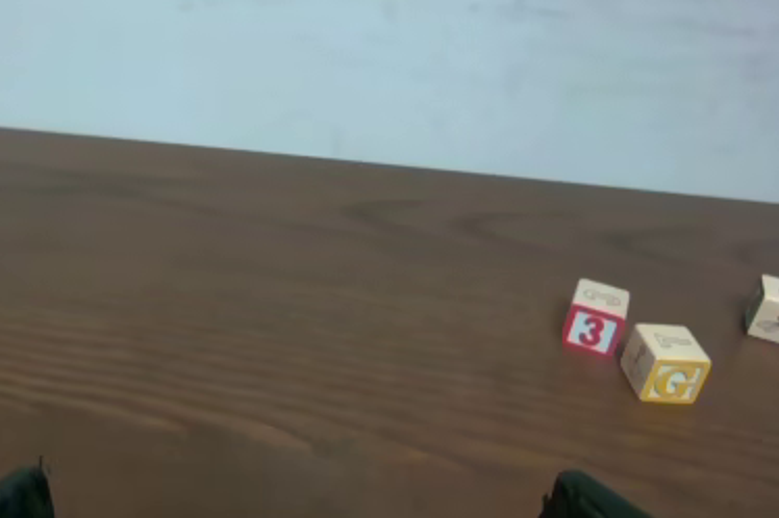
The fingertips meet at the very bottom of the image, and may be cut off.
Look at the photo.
the Z-topped end block at (598, 313) from gripper fingertips (inches):
13
